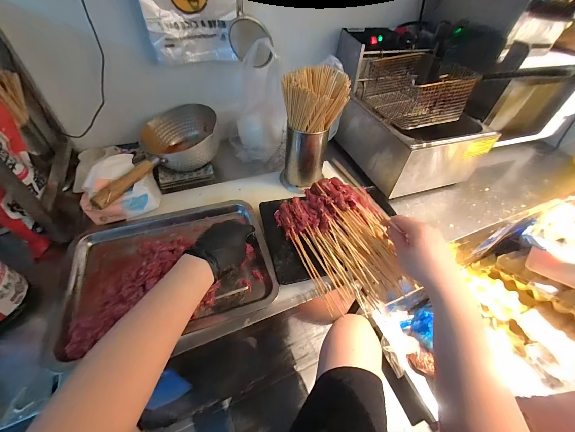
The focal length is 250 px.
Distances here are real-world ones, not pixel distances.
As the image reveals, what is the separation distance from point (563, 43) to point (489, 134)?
0.36 m

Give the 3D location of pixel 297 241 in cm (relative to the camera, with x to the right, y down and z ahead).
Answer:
(2.0, 5.0, 49.5)

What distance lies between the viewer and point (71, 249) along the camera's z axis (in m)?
0.46

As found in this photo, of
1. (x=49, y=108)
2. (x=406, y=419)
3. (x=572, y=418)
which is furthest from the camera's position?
(x=406, y=419)

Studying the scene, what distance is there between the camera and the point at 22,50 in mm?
496

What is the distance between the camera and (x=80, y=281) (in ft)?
1.41

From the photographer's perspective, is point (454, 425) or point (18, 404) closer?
point (454, 425)

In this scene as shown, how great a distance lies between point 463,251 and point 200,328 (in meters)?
0.86

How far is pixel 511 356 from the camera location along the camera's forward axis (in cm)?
72.7

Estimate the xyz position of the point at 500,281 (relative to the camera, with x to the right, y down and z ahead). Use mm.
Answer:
(709, 218, 828)

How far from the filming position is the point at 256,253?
0.50 m

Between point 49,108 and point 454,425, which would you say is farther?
point 49,108

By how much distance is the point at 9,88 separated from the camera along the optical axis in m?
0.47

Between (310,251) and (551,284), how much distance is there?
813 millimetres

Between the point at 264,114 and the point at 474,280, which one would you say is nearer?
the point at 264,114

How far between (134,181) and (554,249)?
1.11m

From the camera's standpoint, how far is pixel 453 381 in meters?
0.32

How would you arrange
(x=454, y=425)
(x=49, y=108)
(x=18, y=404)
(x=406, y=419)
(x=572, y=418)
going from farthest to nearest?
(x=406, y=419) > (x=572, y=418) > (x=49, y=108) > (x=18, y=404) > (x=454, y=425)

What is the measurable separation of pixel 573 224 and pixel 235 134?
1.06 meters

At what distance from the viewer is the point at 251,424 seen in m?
0.92

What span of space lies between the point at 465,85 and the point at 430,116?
0.09 metres

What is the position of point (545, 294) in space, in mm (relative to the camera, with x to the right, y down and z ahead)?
(760, 231, 730)

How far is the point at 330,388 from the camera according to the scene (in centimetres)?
51.7
